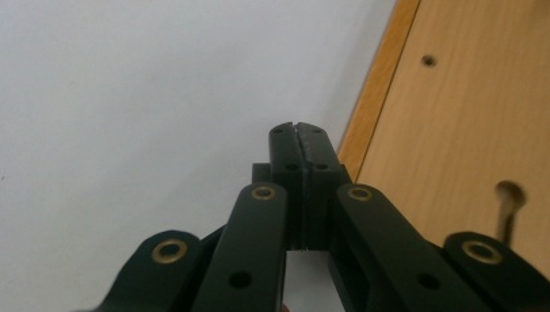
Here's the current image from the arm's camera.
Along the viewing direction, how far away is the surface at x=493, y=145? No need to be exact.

12 centimetres.

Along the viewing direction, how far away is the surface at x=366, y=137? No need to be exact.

12 centimetres.

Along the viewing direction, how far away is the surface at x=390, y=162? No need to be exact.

11 centimetres.

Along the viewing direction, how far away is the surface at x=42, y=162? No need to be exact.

12 centimetres.

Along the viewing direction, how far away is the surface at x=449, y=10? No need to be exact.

15 centimetres.

